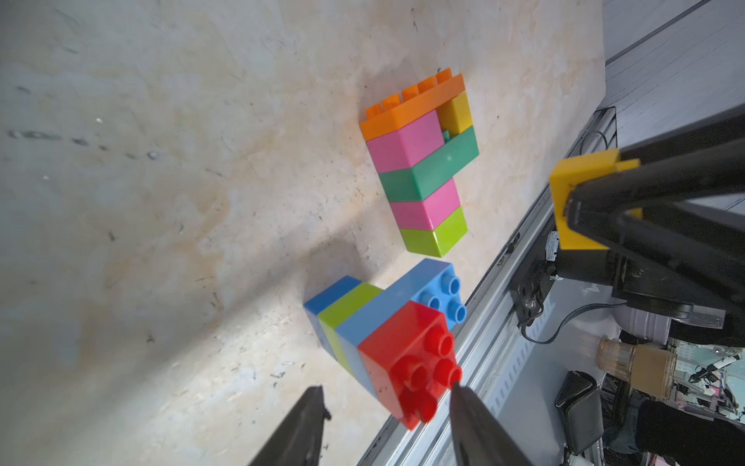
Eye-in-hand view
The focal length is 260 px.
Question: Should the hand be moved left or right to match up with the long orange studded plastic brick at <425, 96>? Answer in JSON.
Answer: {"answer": "right"}

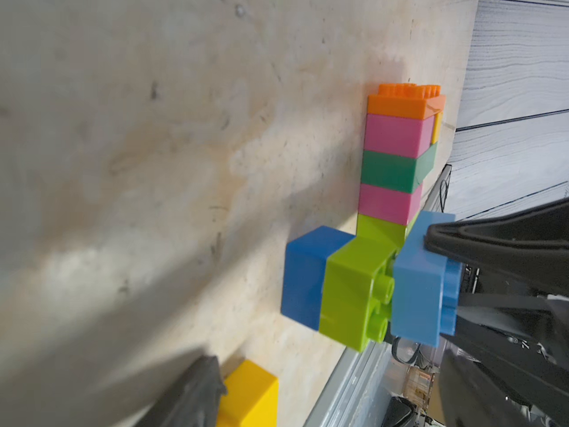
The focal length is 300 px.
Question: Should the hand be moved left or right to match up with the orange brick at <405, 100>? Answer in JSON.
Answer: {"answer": "right"}

